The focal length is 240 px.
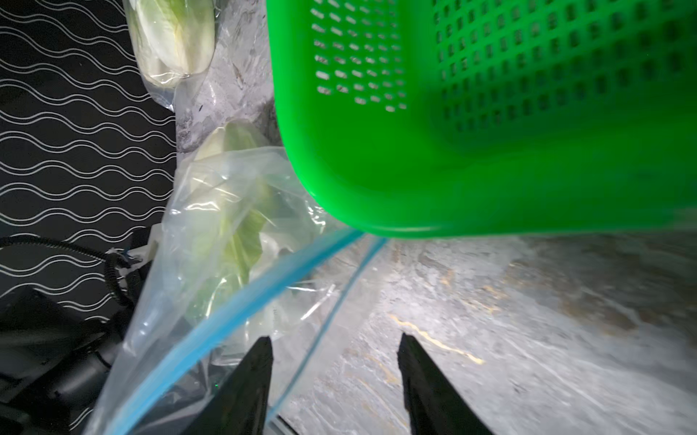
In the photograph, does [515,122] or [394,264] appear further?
[394,264]

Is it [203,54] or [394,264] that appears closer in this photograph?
[394,264]

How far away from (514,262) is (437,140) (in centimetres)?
8.2

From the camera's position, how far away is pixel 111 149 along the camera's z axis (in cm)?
51.8

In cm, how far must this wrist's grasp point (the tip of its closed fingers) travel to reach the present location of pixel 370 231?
4.6

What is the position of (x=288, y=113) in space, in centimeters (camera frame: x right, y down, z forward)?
(-2.5, -4.7, 12.3)

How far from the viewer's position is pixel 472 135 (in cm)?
14.9

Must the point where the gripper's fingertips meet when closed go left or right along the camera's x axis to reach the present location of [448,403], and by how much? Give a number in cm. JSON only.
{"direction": "right", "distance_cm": 2.8}

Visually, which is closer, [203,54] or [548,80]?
[548,80]

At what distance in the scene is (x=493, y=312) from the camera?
145 millimetres

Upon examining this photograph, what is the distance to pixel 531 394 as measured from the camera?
5.27 inches

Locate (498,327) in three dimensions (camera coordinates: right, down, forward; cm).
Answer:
(9.4, 6.3, 14.4)

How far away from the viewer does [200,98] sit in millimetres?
429

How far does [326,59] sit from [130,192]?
1.996 feet

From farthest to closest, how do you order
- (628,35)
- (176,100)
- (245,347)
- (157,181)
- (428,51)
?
1. (157,181)
2. (176,100)
3. (245,347)
4. (428,51)
5. (628,35)

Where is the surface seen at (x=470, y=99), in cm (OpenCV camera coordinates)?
(8.1, -6.5, 14.9)

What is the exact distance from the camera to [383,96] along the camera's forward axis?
0.504ft

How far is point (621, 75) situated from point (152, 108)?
749mm

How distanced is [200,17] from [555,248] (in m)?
0.468

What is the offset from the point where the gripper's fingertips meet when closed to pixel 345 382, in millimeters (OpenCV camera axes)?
(5, 94, 129)

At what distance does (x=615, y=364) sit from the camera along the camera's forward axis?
114 mm

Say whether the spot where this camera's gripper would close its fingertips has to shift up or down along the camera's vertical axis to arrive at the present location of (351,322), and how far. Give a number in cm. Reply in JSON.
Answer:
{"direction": "down", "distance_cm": 4.0}

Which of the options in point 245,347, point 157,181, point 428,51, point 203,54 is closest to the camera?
point 428,51

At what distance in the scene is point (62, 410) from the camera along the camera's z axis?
9.11 inches

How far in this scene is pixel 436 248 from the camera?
166mm

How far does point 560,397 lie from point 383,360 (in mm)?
107

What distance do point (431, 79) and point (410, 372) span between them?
16.0cm
